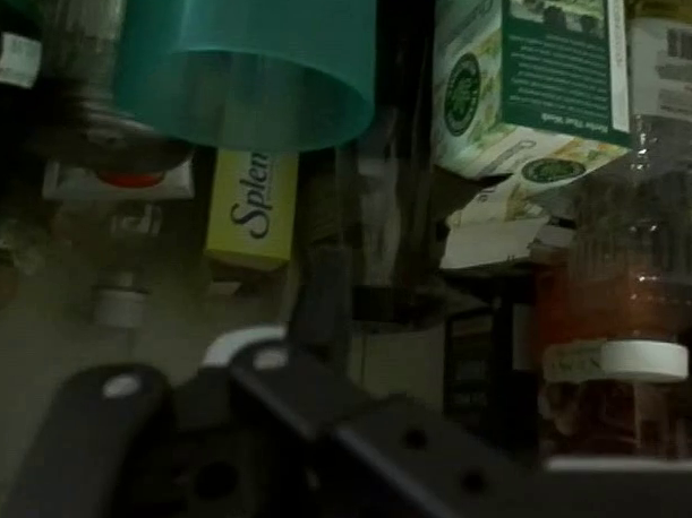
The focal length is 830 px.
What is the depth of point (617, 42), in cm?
39.8
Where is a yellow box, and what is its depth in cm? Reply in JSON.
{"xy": [253, 204], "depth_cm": 47.1}
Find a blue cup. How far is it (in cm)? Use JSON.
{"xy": [248, 16], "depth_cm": 24.8}
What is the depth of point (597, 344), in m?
0.430
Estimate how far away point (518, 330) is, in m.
0.549
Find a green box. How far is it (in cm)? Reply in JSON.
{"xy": [564, 27], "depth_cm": 38.6}
